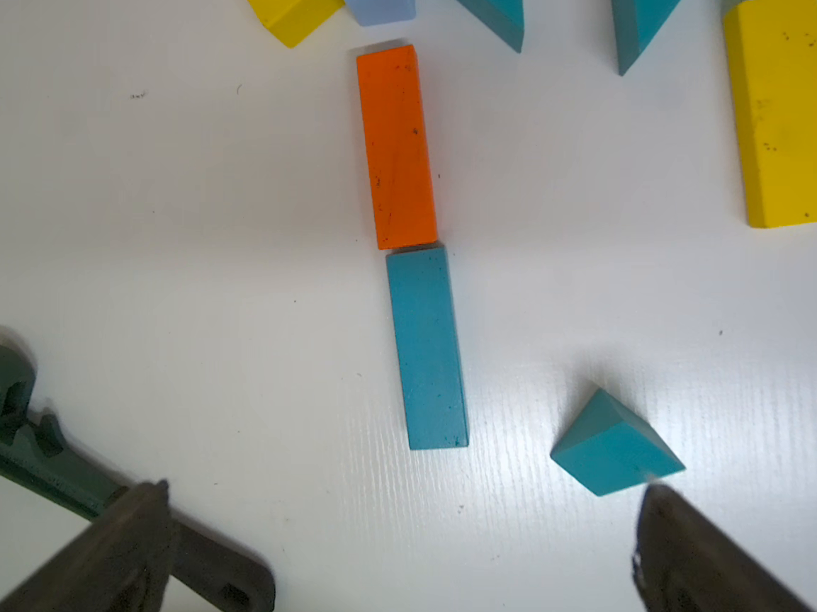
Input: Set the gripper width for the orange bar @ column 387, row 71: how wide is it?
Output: 2.9 cm.
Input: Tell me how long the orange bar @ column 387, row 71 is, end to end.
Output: 8.8 cm.
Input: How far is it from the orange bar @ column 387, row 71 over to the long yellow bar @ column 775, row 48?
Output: 16.5 cm.
